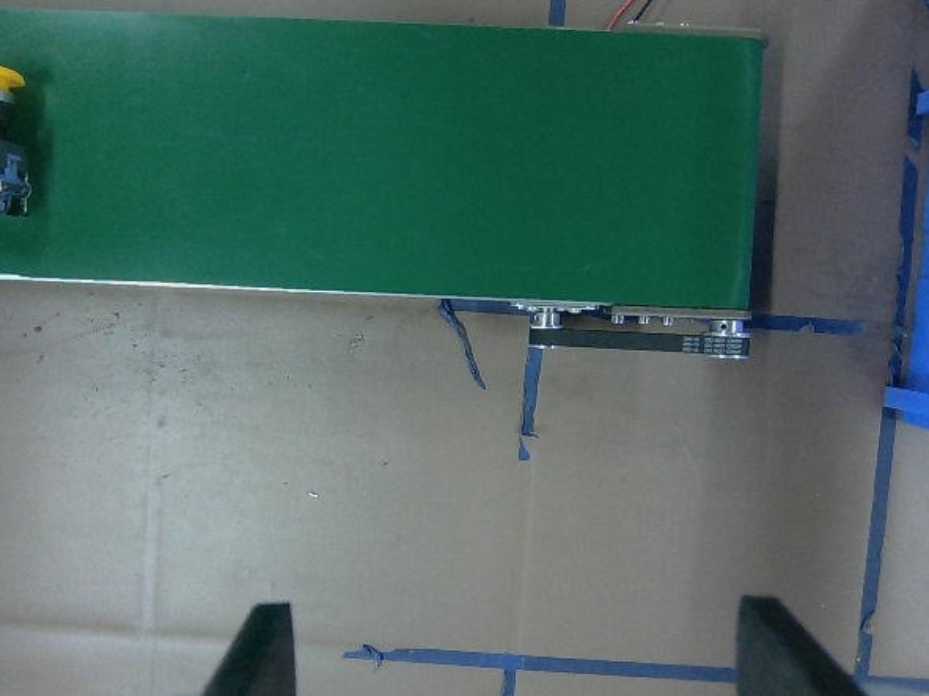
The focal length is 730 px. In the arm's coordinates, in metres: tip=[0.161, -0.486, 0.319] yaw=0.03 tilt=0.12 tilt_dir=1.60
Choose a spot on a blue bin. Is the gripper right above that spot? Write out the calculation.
Blue bin: at (928, 399)
Where the gripper would land: (478, 444)
Error right in the picture ≈ 0.267 m
Error up in the picture ≈ 0.027 m
Picture right, in the arm's axes = (cos(yaw), sin(yaw)) = (cos(0.03), sin(0.03)) = (1.000, 0.030)
Picture up, in the arm's axes = (-sin(yaw), cos(yaw)) = (-0.030, 1.000)
Move = error right * picture right + error up * picture up = 0.267 * (1.000, 0.030) + 0.027 * (-0.030, 1.000) = (0.266, 0.035) m
Target = tip + move = (0.161, -0.486) + (0.266, 0.035) = (0.427, -0.451) m
Length of the move = sqrt(0.266^2 + 0.035^2) = 0.268 m
Lined up (within 0.02 m)? 0.268 >= 0.02, so no
